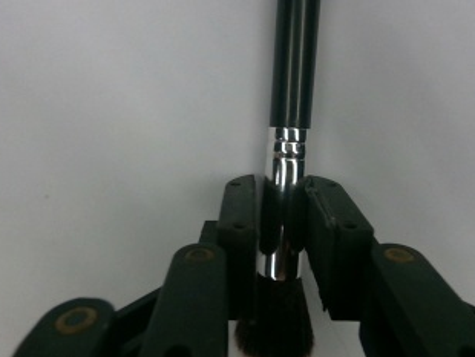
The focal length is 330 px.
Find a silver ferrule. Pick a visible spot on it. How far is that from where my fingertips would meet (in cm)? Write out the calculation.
Where the fingertips would meet: pixel (278, 209), depth ≈ 11.2 cm
Silver ferrule: pixel (278, 259), depth ≈ 9.0 cm
Forward = object depth - fingertip depth = 9.0 - 11.2 = -2.2 cm
Right of the fingertips ≈ -0.2 cm
Down from the fingertips ≈ 1.2 cm
Distance = √(forward² + right² + down²) = √((-2.2)² + (-0.2)² + 1.2²) = 2.5 cm
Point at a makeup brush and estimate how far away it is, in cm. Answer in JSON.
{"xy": [273, 336], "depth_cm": 8.9}
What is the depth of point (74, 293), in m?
0.11
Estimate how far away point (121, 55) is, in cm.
9.6
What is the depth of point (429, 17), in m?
0.10
